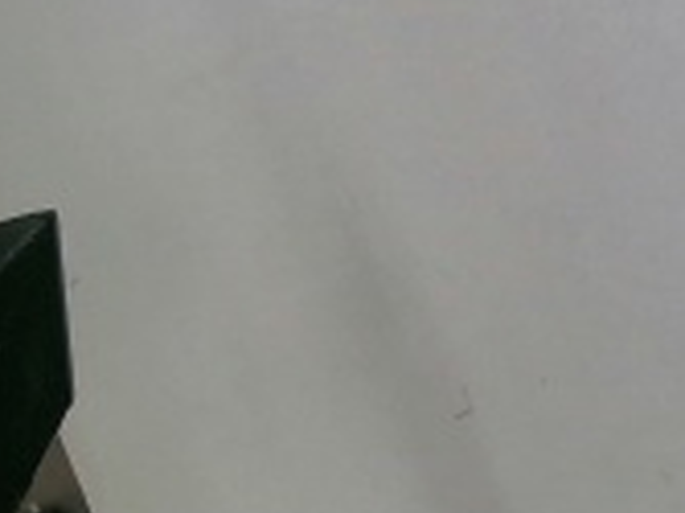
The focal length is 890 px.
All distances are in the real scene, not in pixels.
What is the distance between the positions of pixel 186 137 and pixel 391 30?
0.063 meters

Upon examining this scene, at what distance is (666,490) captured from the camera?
233mm

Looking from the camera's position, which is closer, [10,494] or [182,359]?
[10,494]

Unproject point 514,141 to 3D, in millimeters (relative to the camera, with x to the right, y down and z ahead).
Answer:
(46, -31, 239)

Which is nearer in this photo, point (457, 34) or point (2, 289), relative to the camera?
point (2, 289)

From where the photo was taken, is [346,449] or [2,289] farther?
[346,449]

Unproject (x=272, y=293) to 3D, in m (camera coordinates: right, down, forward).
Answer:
(-0.019, 0.010, 0.238)

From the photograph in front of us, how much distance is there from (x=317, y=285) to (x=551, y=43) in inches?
3.58

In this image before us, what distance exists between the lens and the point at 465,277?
0.779ft

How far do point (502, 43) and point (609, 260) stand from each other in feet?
0.213

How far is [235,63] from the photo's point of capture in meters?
0.242

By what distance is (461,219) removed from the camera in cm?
23.8

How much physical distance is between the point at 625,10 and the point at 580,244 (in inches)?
2.57

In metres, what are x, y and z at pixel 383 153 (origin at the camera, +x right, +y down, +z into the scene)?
(0.011, -0.028, 0.240)

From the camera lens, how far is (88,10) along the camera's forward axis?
9.59 inches

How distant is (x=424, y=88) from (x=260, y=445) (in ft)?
0.343

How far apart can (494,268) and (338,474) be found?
0.221ft

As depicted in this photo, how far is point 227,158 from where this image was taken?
0.789ft

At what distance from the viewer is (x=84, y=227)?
240 millimetres

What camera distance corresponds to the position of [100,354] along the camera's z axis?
0.238 meters

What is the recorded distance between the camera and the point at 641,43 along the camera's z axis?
0.789ft
